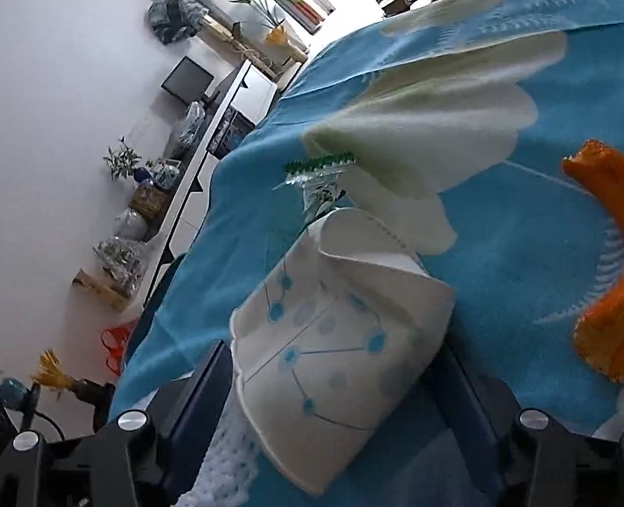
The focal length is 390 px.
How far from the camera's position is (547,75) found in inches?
5.14

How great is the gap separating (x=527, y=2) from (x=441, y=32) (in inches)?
2.40

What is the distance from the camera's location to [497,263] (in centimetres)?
11.3

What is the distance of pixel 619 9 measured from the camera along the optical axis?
11.1cm

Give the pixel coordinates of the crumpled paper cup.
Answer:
(341, 349)

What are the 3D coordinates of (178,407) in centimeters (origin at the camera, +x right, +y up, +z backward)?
(-3.3, -3.8, -8.6)

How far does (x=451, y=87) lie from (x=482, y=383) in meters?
0.146

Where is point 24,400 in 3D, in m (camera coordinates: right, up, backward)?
(-1.009, -0.510, -1.007)

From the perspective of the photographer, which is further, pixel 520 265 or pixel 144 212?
pixel 144 212

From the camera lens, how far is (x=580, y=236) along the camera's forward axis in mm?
94

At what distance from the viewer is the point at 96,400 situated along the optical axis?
48.74 inches

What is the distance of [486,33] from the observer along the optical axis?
6.85 inches

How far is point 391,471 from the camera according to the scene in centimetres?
10.5

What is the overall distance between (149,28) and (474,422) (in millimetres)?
3158

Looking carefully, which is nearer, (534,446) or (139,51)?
(534,446)

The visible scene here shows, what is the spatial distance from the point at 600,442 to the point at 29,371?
6.032 ft

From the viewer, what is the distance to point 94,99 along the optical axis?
1.933m

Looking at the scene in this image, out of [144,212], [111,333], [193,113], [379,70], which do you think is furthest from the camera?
[193,113]
